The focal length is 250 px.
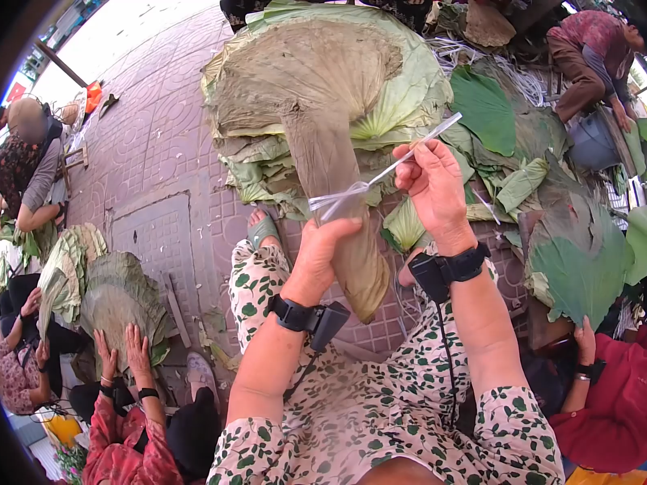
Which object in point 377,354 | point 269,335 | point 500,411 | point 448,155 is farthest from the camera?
point 377,354

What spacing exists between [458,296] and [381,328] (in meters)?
0.474

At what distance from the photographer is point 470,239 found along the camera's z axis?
0.260m

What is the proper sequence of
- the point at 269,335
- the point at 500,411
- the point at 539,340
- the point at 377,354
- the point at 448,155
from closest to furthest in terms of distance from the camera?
the point at 500,411, the point at 448,155, the point at 269,335, the point at 539,340, the point at 377,354

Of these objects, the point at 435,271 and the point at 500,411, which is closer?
the point at 500,411

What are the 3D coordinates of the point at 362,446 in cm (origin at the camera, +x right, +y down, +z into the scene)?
(3.6, 22.6, 20.6)

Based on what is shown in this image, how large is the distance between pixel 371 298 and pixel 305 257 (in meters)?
0.107

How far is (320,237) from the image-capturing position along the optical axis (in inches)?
11.79

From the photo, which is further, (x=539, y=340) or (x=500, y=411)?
(x=539, y=340)

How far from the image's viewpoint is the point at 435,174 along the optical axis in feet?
0.821

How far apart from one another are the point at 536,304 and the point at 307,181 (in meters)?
0.552

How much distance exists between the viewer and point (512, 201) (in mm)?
681

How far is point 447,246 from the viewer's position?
277 millimetres

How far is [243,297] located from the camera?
13.08 inches

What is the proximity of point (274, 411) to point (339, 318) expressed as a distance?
16.3 cm

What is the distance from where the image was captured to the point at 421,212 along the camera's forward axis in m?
0.293

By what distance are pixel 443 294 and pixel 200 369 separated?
804mm

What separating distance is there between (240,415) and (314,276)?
206 mm

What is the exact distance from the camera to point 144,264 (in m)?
0.800

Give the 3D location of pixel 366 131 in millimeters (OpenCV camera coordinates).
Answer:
(75, -204, 421)

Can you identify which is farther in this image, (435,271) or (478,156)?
(478,156)

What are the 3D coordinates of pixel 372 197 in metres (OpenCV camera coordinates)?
(0.140, -0.131, 0.713)

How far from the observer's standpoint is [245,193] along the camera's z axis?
0.776 m
